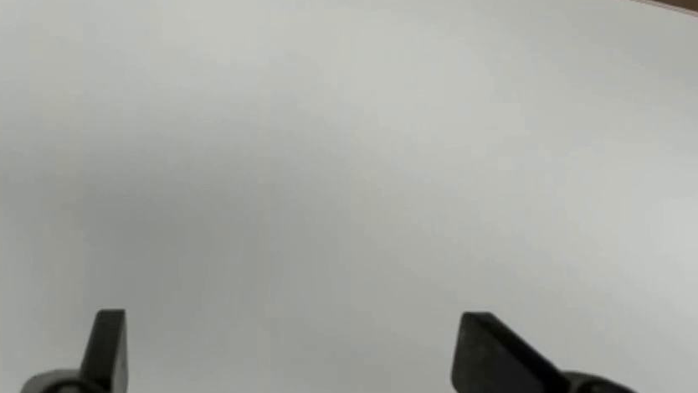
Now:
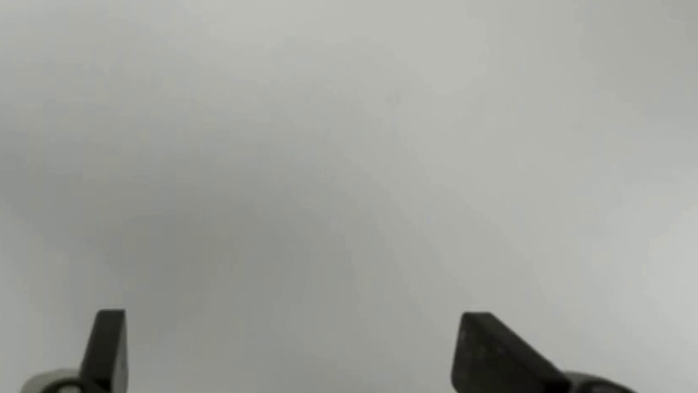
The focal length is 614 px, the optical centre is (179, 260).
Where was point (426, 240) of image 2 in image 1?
[410, 320]
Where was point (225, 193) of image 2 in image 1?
[231, 301]
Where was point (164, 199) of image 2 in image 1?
[179, 313]
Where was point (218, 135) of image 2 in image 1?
[220, 254]
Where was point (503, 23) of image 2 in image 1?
[453, 135]
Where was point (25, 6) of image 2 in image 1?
[38, 168]
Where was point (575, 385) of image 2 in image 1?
on the gripper
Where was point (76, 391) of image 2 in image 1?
on the gripper
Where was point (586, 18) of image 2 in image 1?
[523, 123]
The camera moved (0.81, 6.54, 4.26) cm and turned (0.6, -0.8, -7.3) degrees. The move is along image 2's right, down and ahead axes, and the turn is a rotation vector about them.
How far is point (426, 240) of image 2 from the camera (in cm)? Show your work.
Match in image 1: (410, 320)
Lens distortion: small
With the camera's turn undone = (410, 320) rotated by (-0.6, 0.8, 7.3) degrees = (410, 356)
Disparity in y = 356 - 240 = 116 px
Pixels from centre = 356 - 260 = 96 px
Depth = (focal length × move down - pixels from centre × move ahead) / disparity = (614 × 6.54 - 96 × 4.26) / 116 = (4015.56 - 408.96) / 116 = 3606.6 / 116 = 31.1 cm
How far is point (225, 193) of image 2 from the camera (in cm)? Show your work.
Match in image 1: (231, 301)
Lens distortion: small
With the camera's turn undone = (231, 301) rotated by (-0.6, 0.8, 7.3) degrees = (234, 314)
Disparity in y = 314 - 193 = 121 px
Pixels from centre = 314 - 260 = 54 px
Depth = (focal length × move down - pixels from centre × move ahead) / disparity = (614 × 6.54 - 54 × 4.26) / 121 = (4015.56 - 230.04) / 121 = 3785.52 / 121 = 31.3 cm
